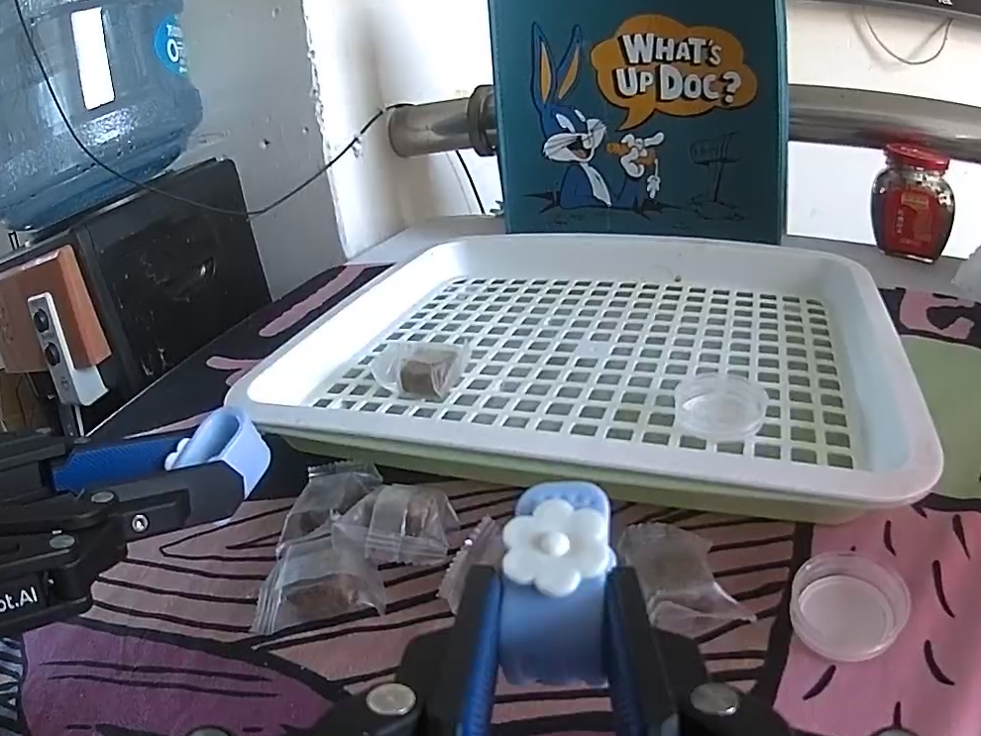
Pulled directly away from the camera, would the white flower at [557, 545] lead the way ahead of the red jar? no
Which side of the white flower at [557, 545], right or left from the camera's view, is farther from the red jar for a hand to reach in? left
Calling sorted(objects, key=lambda o: o.y) on pixel coordinates with y pointing down, which is last, the red jar or the white flower at [557, 545]? the white flower
To keep a tool well away from the white flower at [557, 545], on which side of the red jar should it wait, right or left in the image? right
Turning the camera which way, right or left, would fail to move the blue cartoon tote bag at [639, 53] toward the centre of the frame? left
Suppose a life-size photo of the white flower at [557, 545] is scaled to the real-world size of the red jar. Does it get enlarged? yes
